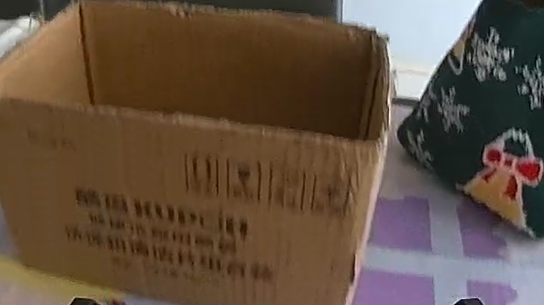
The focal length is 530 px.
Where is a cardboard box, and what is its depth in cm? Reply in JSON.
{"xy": [181, 154], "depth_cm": 25.2}
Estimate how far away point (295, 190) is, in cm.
25.2
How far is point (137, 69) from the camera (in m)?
0.40
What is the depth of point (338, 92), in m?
0.38
